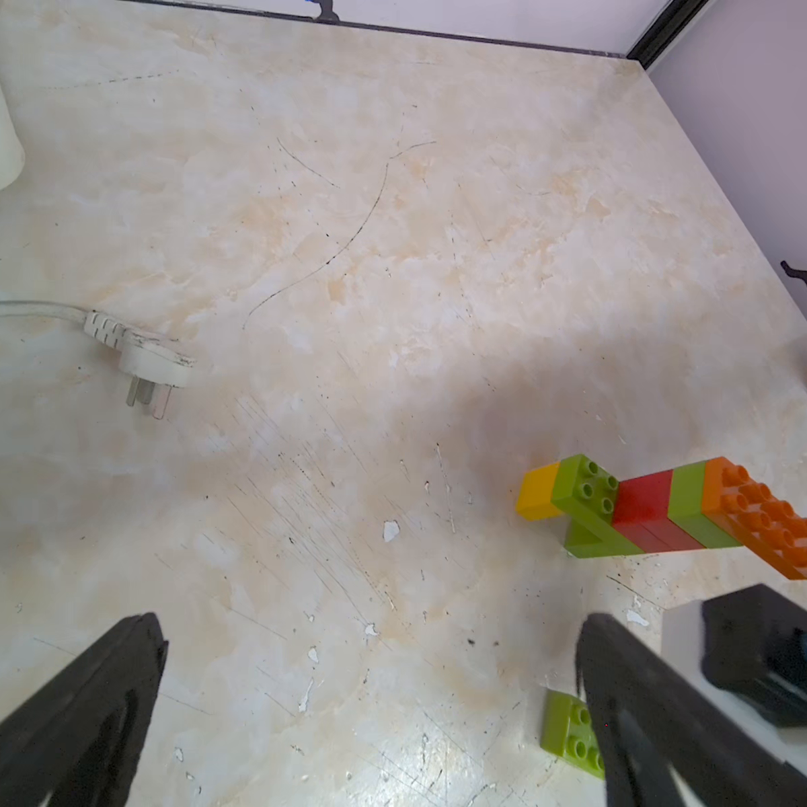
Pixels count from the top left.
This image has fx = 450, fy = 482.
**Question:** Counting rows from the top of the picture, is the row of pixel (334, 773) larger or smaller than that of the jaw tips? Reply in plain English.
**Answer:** The row number is larger for pixel (334, 773).

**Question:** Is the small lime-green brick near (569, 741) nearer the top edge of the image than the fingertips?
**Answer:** No.

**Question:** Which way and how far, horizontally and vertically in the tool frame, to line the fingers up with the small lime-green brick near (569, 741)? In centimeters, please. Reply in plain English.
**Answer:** To center the small lime-green brick near (569, 741) on the tool axis, the gripper moves 12.3 cm right and 20.7 cm down.

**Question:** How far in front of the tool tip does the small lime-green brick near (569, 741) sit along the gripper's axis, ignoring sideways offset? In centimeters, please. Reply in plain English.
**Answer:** The approach depth from the fingertips to the small lime-green brick near (569, 741) is about 8.6 cm.

